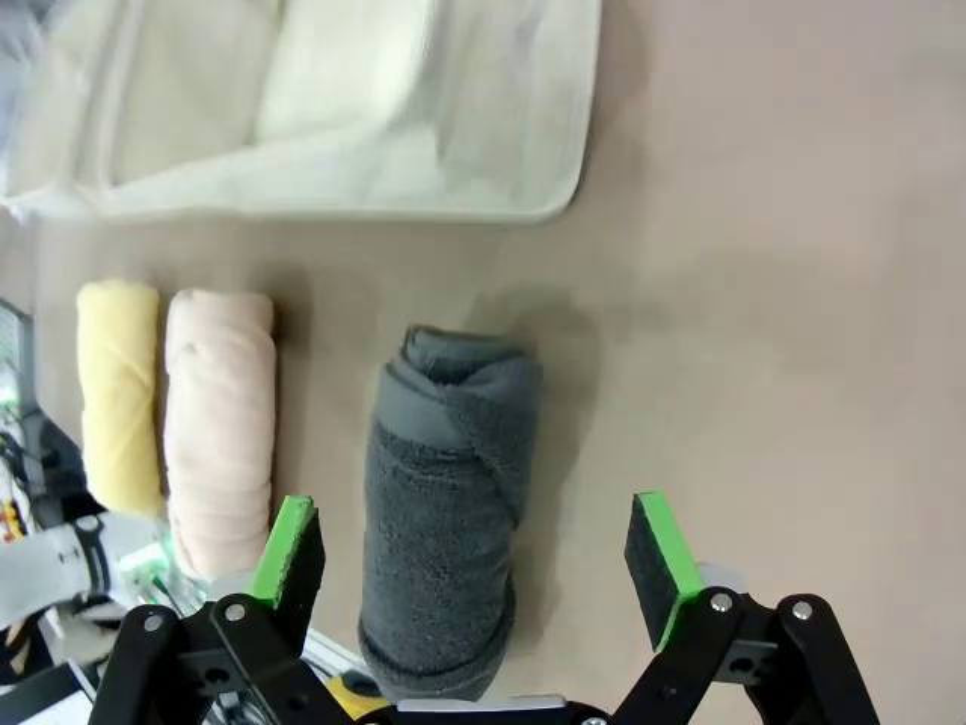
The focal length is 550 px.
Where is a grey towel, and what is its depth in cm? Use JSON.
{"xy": [447, 506], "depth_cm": 21.9}
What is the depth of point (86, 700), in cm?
79.7
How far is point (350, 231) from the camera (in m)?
0.33
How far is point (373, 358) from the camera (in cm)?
32.5
